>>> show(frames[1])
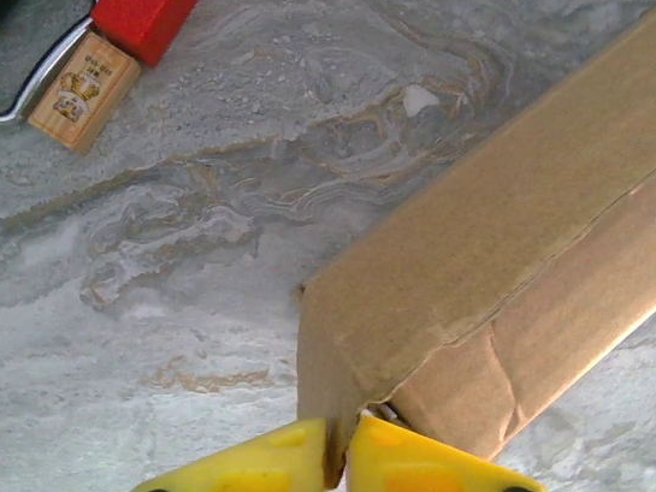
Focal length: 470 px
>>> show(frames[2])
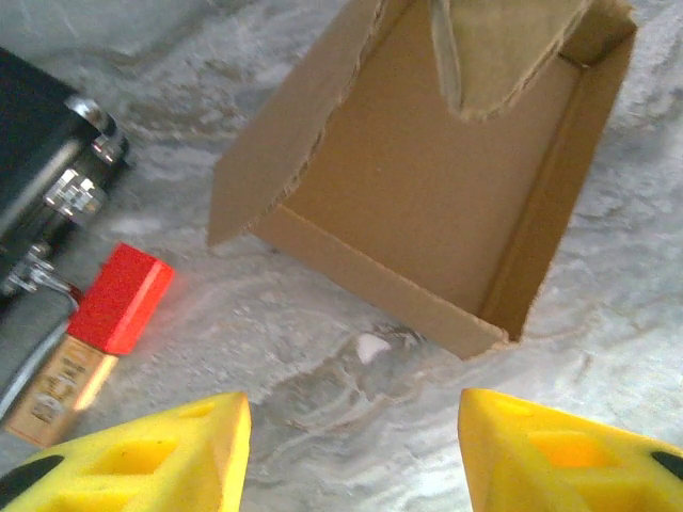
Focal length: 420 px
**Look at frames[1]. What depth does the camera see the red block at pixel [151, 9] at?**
About 240 mm

